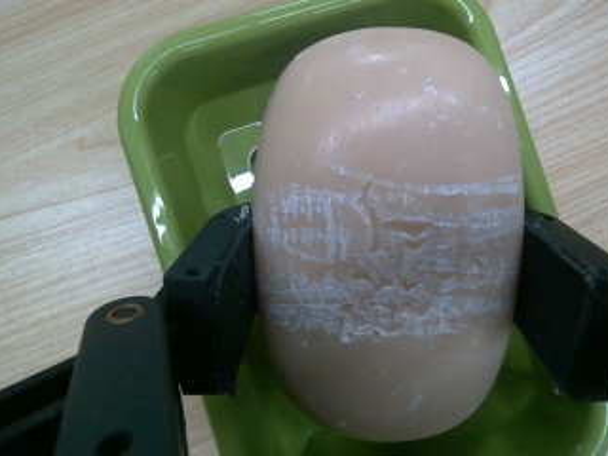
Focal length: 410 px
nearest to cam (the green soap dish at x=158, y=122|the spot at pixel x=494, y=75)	The spot at pixel x=494, y=75.
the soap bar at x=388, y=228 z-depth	67 mm.
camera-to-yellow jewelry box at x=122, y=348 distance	Not visible.
